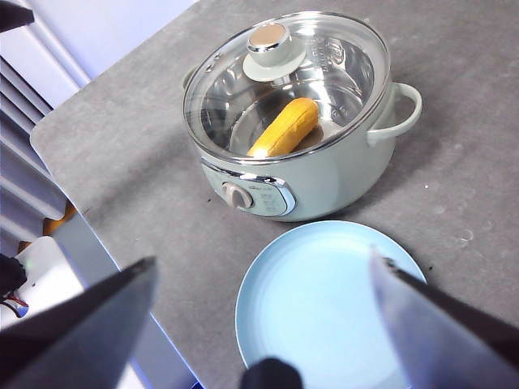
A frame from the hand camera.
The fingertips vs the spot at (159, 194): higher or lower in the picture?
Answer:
lower
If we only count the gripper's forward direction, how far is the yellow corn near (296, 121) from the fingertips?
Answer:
roughly 33.2 cm
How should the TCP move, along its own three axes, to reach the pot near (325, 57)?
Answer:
right: 7.7 cm, up: 6.5 cm, forward: 38.7 cm
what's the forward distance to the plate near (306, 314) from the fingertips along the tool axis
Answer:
roughly 20.5 cm
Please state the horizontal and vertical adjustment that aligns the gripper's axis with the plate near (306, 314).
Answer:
right: 4.5 cm, down: 19.1 cm
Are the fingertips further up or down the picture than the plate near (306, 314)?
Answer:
up
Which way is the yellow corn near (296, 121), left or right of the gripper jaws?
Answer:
right
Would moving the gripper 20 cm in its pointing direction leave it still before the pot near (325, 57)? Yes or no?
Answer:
yes
